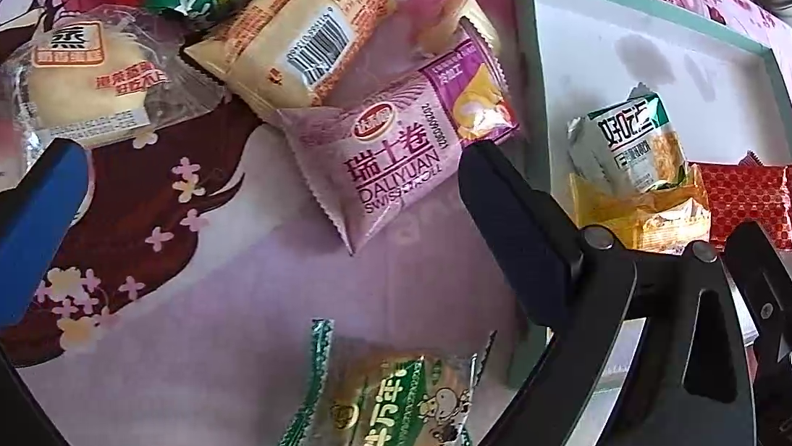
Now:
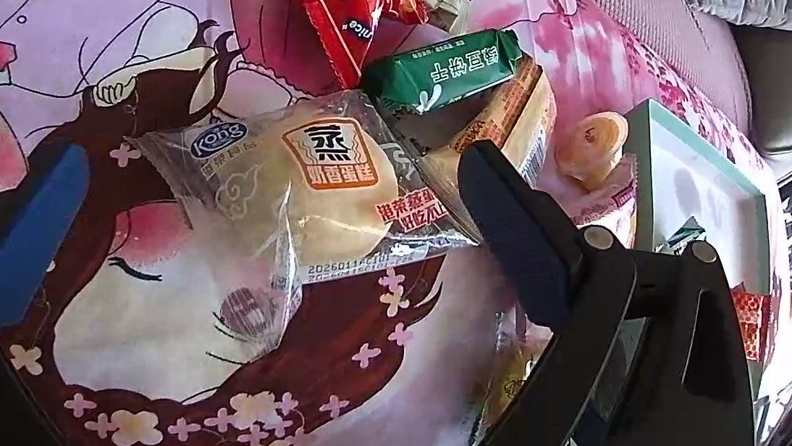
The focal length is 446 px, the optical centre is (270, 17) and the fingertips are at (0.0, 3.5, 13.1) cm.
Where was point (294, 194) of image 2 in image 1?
[31, 76]
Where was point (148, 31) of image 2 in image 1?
[1, 6]
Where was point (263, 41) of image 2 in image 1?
out of view
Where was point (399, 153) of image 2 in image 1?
[143, 42]
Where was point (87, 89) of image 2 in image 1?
out of view
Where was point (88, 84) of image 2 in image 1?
out of view
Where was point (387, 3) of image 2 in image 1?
out of view
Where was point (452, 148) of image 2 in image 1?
[211, 36]
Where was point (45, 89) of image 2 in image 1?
out of view
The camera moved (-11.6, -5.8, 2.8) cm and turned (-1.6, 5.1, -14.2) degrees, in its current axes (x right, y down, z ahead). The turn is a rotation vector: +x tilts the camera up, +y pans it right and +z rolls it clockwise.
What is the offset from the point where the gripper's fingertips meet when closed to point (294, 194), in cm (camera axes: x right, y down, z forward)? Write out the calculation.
In image 1: (31, 76)
Lens distortion: too large to triangulate
Estimated depth ≈ 12.0 cm
Right of the camera ≈ 0.7 cm
Down from the camera ≈ 5.0 cm
Offset = (right, down, depth) - fingertips = (0.7, 5.0, 12.0) - (0.0, 3.5, 13.1) = (0.7, 1.5, -1.1) cm
Between the fingers? maybe
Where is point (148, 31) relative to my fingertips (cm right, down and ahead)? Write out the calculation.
In image 1: (1, 6)
Lens distortion: too large to triangulate
Estimated depth ≈ 18.1 cm
Right of the camera ≈ -5.1 cm
Down from the camera ≈ 0.6 cm
Offset = (right, down, depth) - fingertips = (-5.1, 0.6, 18.1) - (0.0, 3.5, 13.1) = (-5.1, -2.9, 5.0) cm
Between the fingers? no
